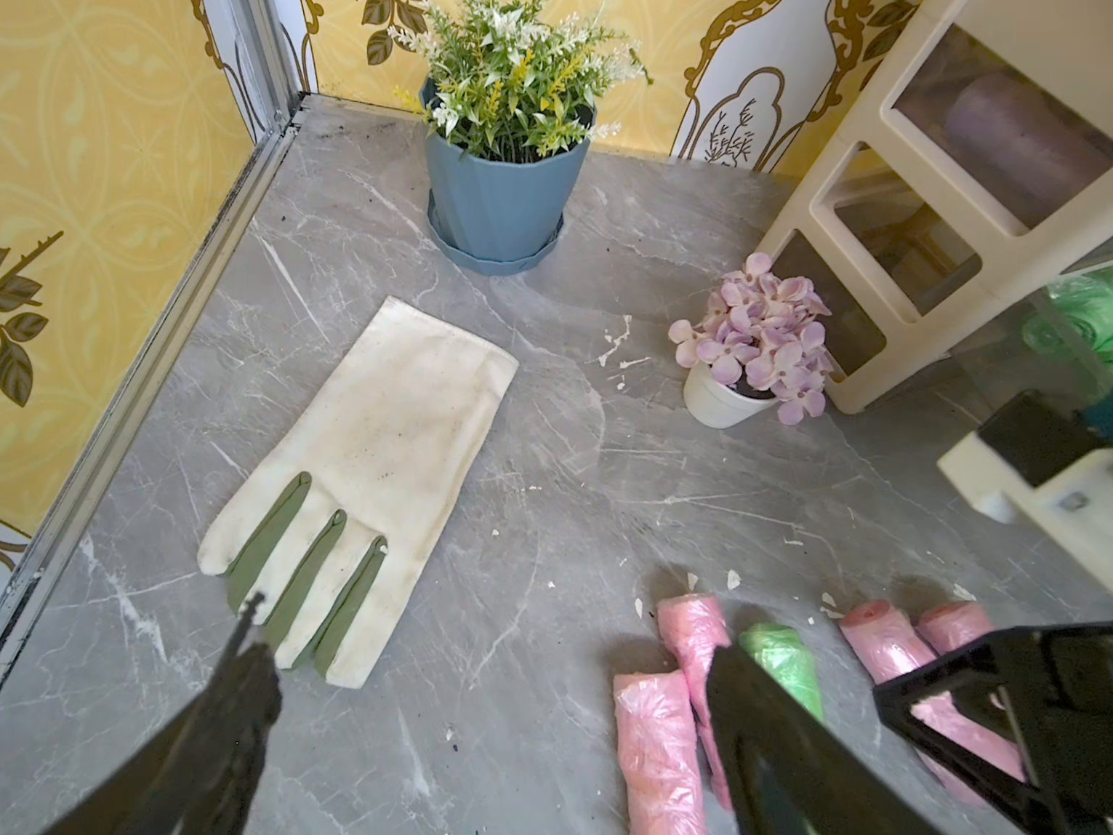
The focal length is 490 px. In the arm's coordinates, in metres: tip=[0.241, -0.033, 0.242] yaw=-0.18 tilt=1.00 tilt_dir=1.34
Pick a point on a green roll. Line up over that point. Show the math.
Green roll: at (775, 647)
Going straight down, the gripper lands at: (458, 693)
Gap right in the image ≈ 0.188 m
Gap up in the image ≈ 0.021 m
Image right, in the arm's axes = (cos(yaw), sin(yaw)) = (cos(-0.18), sin(-0.18)) = (0.984, -0.179)
Image up, in the arm's axes = (-sin(yaw), cos(yaw)) = (0.179, 0.984)
Move = gap right × image right + gap up × image up = 0.188 × (0.984, -0.179) + 0.021 × (0.179, 0.984) = (0.189, -0.013) m
New position = tip + move = (0.241, -0.033) + (0.189, -0.013) = (0.430, -0.046) m
Distance to move = √(0.189² + (-0.013)²) = 0.189 m
Already lined up (within 0.02 m)? 0.189 ≥ 0.02, so no
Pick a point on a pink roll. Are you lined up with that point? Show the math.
Pink roll: at (659, 762)
Going straight down, the gripper lands at: (458, 693)
Gap right in the image ≈ 0.108 m
Gap up in the image ≈ -0.031 m
Image right, in the arm's axes = (cos(yaw), sin(yaw)) = (cos(-0.18), sin(-0.18)) = (0.984, -0.179)
Image up, in the arm's axes = (-sin(yaw), cos(yaw)) = (0.179, 0.984)
Move = gap right × image right + gap up × image up = 0.108 × (0.984, -0.179) + (-0.031) × (0.179, 0.984) = (0.101, -0.050) m
New position = tip + move = (0.241, -0.033) + (0.101, -0.050) = (0.342, -0.083) m
Distance to move = √(0.101² + (-0.050)²) = 0.113 m
Lined up (within 0.02 m)? 0.113 ≥ 0.02, so no
